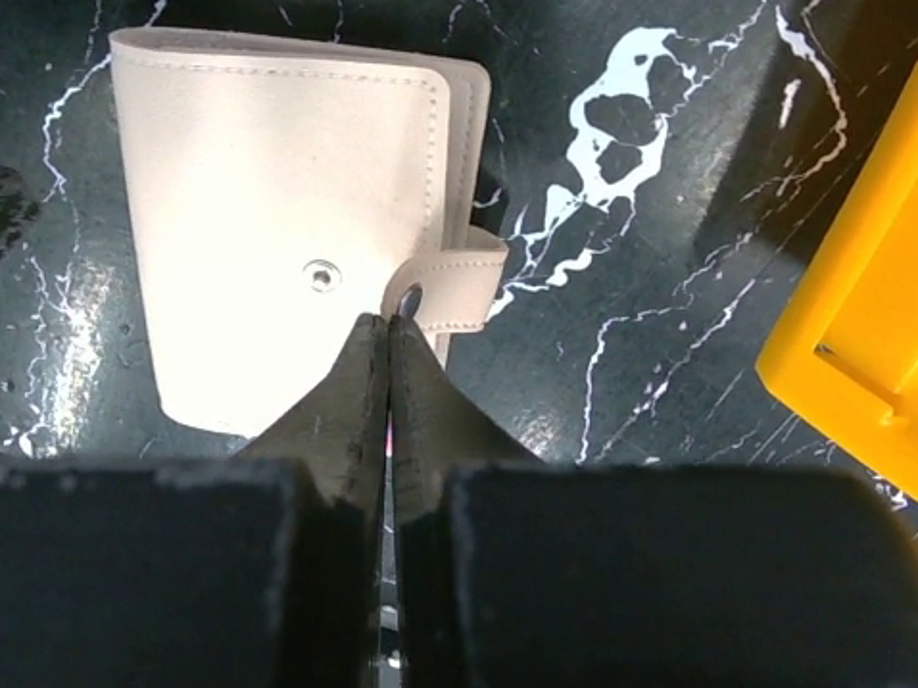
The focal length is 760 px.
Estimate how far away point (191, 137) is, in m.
0.16
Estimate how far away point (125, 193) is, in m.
0.19
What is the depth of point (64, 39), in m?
0.17
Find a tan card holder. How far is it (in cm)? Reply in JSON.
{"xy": [300, 173], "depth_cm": 15.8}
